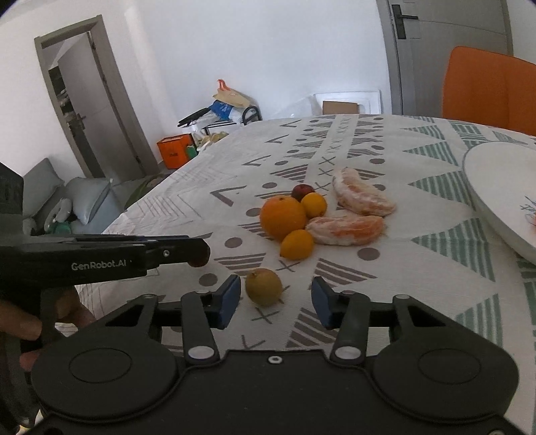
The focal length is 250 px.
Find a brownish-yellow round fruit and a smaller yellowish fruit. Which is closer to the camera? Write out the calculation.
Brownish-yellow round fruit: pixel (263, 283), depth ≈ 16.4 cm
Smaller yellowish fruit: pixel (296, 247), depth ≈ 19.7 cm
Depths: 16.4 < 19.7
Answer: brownish-yellow round fruit
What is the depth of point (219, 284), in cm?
20.2
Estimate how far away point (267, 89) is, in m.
1.677
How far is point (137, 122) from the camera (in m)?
2.174
